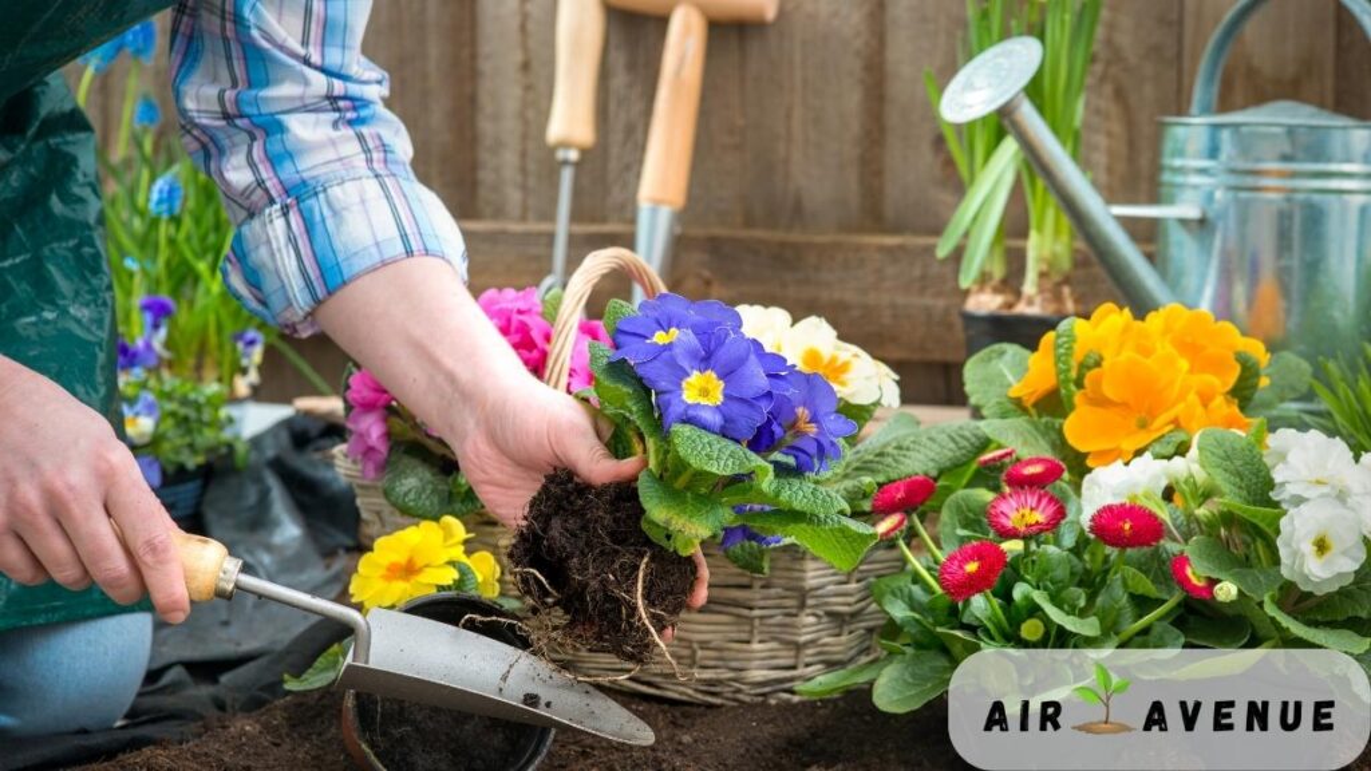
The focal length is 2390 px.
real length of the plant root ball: 11 centimeters
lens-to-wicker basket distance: 149 centimeters
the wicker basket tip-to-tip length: 33 centimeters
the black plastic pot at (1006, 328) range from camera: 199 centimeters
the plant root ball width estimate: 7 centimeters
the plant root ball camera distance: 129 centimeters
